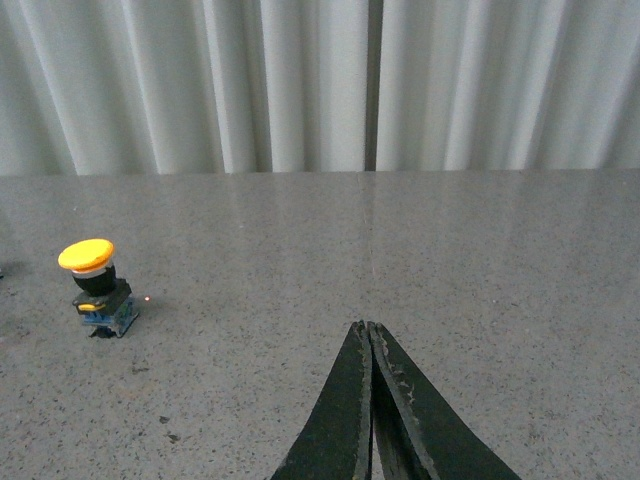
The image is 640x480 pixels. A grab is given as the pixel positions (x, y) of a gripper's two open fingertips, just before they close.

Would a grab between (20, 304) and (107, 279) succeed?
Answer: No

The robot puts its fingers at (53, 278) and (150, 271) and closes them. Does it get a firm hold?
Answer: Yes

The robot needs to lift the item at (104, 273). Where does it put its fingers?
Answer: [[55, 296], [136, 270]]

